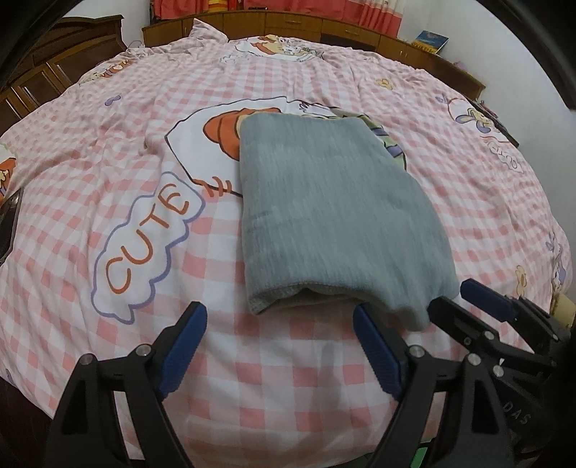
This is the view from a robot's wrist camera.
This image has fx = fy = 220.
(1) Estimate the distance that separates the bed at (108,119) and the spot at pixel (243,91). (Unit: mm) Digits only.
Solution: 265
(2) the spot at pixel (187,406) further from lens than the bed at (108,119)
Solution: Nope.
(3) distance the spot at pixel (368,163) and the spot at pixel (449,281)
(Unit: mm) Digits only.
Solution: 124
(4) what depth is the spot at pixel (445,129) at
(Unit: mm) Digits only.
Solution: 348
